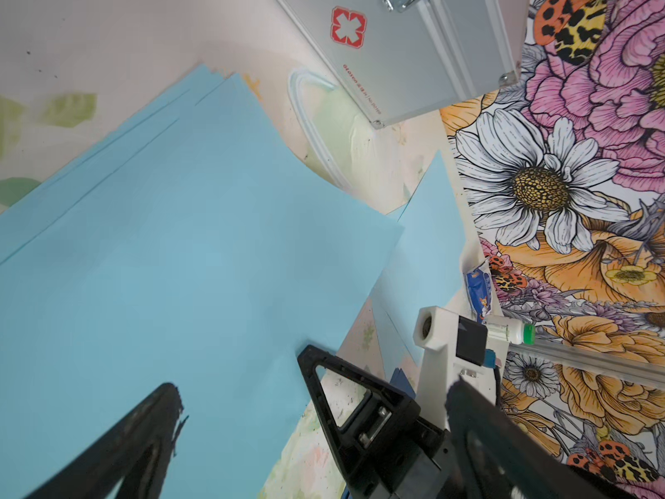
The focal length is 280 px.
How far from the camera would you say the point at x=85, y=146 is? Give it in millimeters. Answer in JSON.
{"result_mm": 162}
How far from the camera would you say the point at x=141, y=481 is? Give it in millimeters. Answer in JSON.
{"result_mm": 78}
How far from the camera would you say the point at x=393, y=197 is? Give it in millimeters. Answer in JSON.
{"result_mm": 411}
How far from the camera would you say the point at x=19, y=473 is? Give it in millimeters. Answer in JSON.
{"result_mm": 149}
